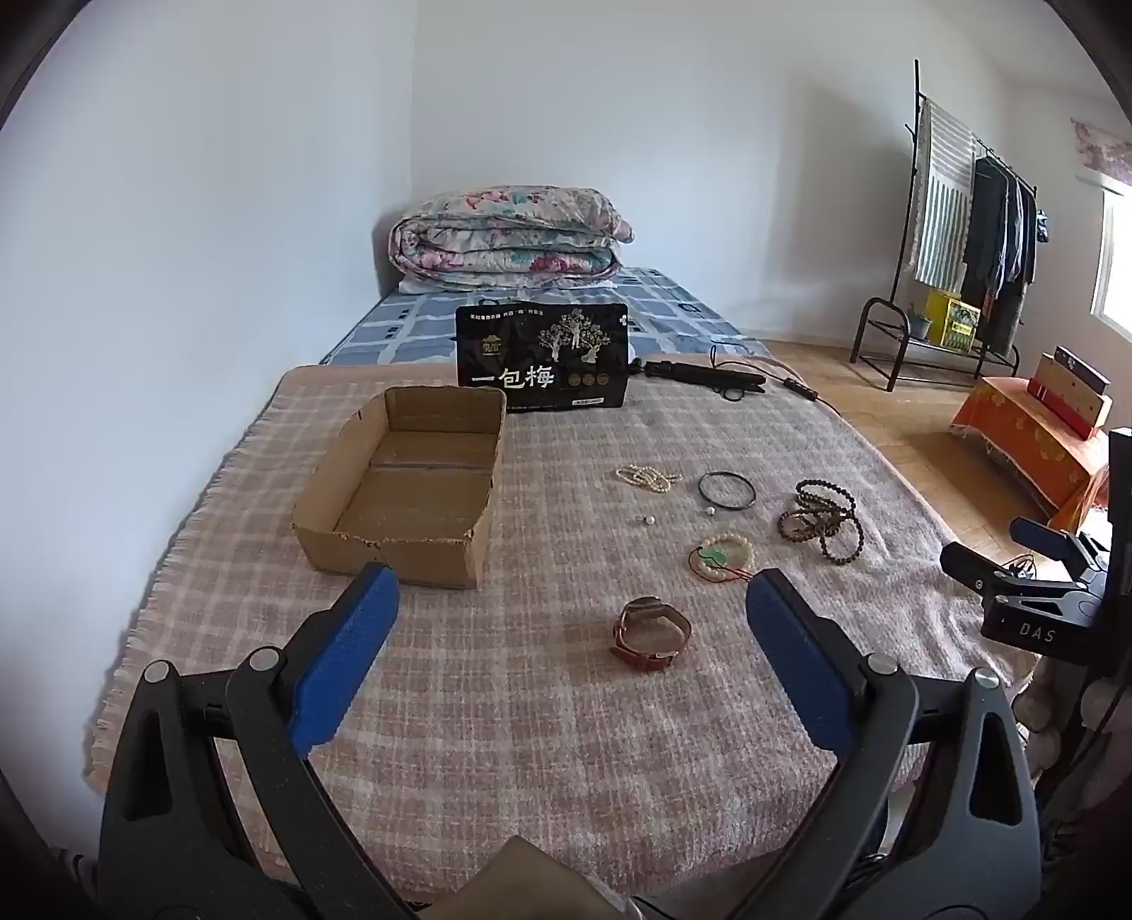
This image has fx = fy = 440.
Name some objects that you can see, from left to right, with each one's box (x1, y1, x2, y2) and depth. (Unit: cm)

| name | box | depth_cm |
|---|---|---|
| cardboard box | [292, 386, 506, 588] | 45.5 |
| folded floral quilt | [389, 186, 633, 291] | 119.8 |
| black snack bag | [456, 301, 628, 411] | 58.5 |
| brown leather watch | [610, 597, 692, 672] | 32.3 |
| pearl necklace | [615, 464, 683, 494] | 49.0 |

